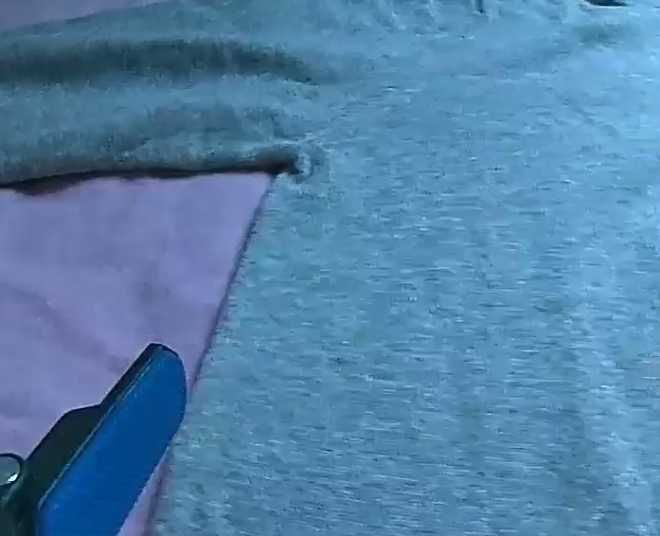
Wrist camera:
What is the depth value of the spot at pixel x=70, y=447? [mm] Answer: approximately 79 mm
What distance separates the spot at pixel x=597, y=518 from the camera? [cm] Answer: approximately 14.1 cm
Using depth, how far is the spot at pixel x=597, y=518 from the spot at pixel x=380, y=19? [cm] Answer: approximately 26.6 cm
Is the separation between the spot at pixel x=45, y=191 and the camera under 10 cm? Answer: no
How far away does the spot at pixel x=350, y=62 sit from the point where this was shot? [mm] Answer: approximately 269 mm
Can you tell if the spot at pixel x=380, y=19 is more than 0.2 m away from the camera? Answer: yes
